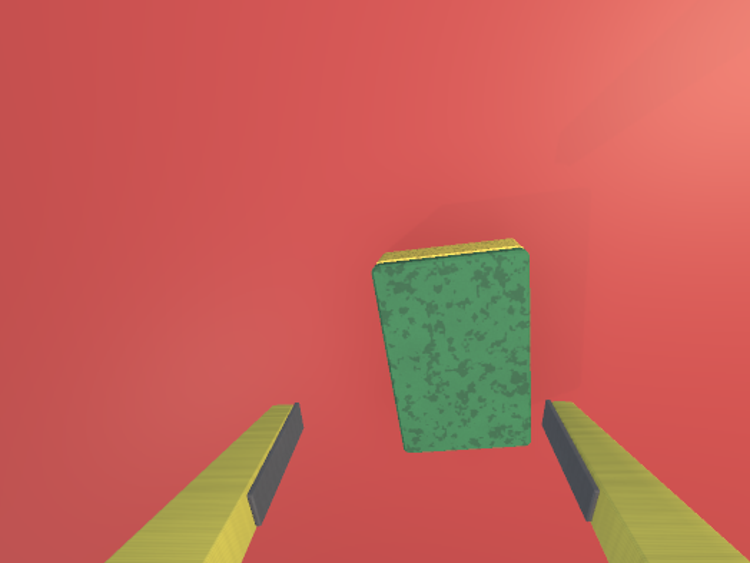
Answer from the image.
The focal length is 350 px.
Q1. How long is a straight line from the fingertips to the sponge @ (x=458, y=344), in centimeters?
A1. About 5.1 cm.

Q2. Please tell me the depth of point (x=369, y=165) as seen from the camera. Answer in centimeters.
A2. About 13.7 cm.

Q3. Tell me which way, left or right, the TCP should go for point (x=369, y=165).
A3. Left.

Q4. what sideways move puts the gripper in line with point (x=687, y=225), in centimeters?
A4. Right by 10.5 cm.

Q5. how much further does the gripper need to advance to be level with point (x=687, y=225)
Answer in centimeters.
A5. About 7.1 cm.

